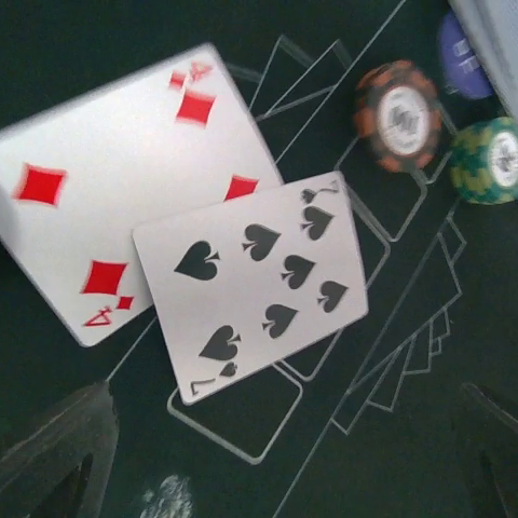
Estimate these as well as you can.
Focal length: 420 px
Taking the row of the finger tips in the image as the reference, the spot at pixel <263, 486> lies below it.
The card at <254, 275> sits 2.5 in from the gripper's fingertips.
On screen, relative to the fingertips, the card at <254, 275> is higher.
